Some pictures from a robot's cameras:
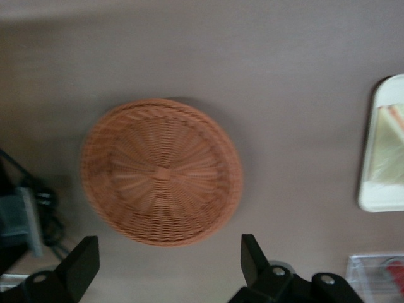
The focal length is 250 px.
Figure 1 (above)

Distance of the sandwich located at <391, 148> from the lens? ~453 millimetres.
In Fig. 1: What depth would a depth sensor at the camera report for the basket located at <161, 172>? ~486 millimetres.
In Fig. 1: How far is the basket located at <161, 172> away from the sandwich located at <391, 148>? ~438 millimetres.
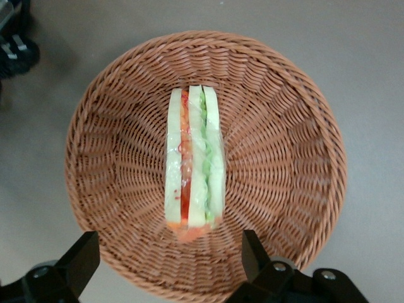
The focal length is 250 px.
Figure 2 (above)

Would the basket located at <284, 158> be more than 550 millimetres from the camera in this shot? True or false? False.
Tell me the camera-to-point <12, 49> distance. ~274 millimetres.
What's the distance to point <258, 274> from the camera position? ~103 millimetres.
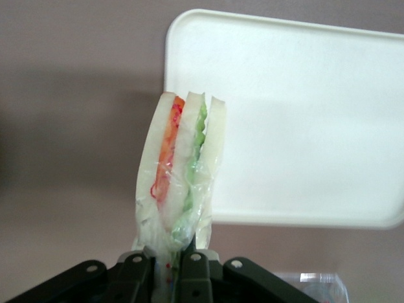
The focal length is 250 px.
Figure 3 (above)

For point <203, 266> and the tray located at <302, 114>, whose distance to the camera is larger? The tray located at <302, 114>.
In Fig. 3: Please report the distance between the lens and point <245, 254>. ~389 millimetres.
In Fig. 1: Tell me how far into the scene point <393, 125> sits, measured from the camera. ~439 millimetres.
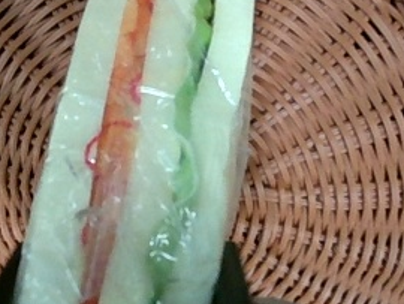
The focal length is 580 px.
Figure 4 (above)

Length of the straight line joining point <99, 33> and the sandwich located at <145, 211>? ~50 millimetres.
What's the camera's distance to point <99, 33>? ~155 millimetres.
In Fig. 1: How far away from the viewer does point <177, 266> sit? ~577 millimetres.
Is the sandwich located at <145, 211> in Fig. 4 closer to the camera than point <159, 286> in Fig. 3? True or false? False.
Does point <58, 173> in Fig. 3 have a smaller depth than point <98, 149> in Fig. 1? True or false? True.
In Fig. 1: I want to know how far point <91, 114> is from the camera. ~460 millimetres.
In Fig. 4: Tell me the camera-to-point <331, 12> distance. ~205 millimetres.
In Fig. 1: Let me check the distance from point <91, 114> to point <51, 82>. ~88 millimetres.
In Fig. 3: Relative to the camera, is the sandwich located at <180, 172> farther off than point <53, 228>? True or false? False.
